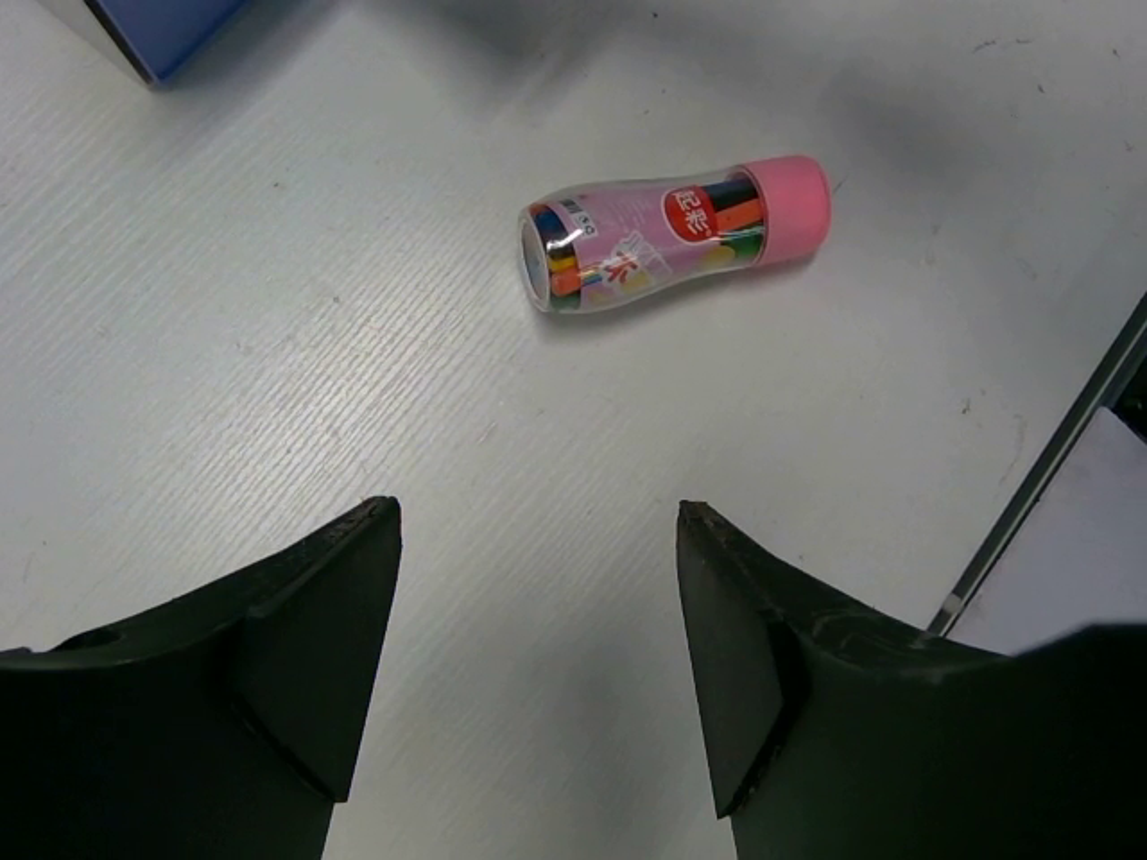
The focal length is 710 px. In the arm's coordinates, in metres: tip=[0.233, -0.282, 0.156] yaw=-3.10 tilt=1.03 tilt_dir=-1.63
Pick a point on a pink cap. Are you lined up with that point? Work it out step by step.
Pink cap: pixel (794, 183)
Where the gripper would land if it went straight down: (488, 525)
Error right in the picture ≈ 0.117 m
Error up in the picture ≈ 0.136 m
Picture right, in the arm's axes = (cos(yaw), sin(yaw)) = (cos(-3.10), sin(-3.10)) = (-0.999, -0.042)
Picture up, in the arm's axes = (-sin(yaw), cos(yaw)) = (0.042, -0.999)
Move = error right * picture right + error up * picture up = 0.117 * (-0.999, -0.042) + 0.136 * (0.042, -0.999) = (-0.111, -0.141) m
New position = tip + move = (0.233, -0.282) + (-0.111, -0.141) = (0.122, -0.423) m
Distance to move = sqrt((-0.111)^2 + (-0.141)^2) = 0.179 m
Lined up (within 0.02 m)? 0.179 >= 0.02, so no
